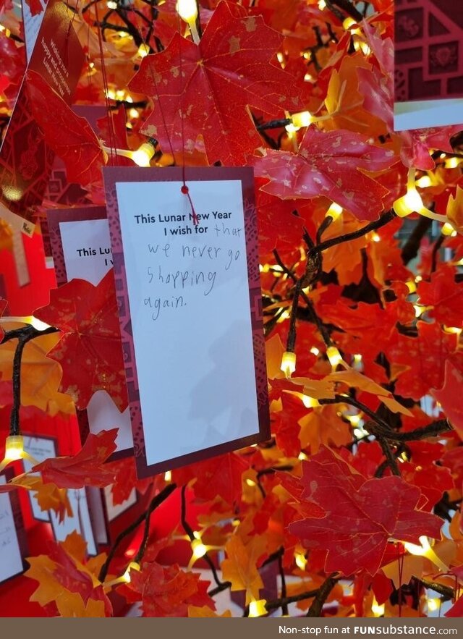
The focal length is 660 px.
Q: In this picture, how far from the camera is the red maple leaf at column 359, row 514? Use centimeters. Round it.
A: 34 cm
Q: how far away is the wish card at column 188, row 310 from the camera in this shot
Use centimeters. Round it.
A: 33 cm
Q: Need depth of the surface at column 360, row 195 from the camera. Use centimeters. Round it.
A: 33 cm
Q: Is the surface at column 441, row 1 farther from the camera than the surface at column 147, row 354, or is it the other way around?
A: the surface at column 147, row 354
